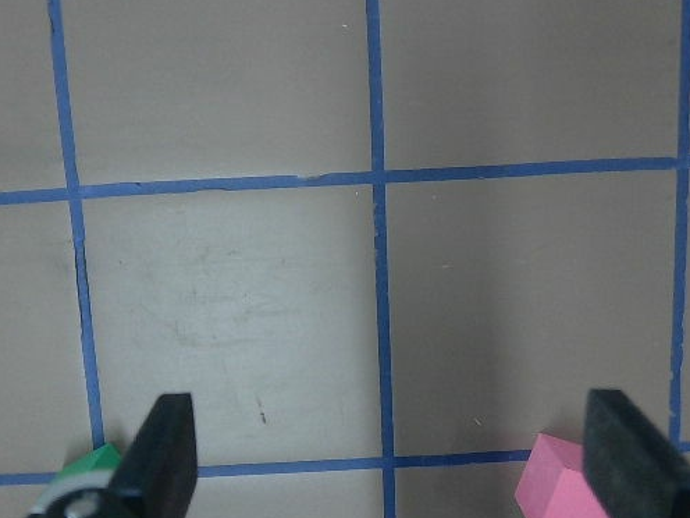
| depth to the spot at <13, 181> | 50.5cm. |
| sensor-to-spot at <157, 52> distance | 49.1cm. |
| the spot at <267, 373> observed depth | 53.4cm. |
| camera range to the spot at <575, 451> | 52.3cm. |
| est. distance the spot at <575, 451> to the spot at <490, 268> | 16.1cm. |
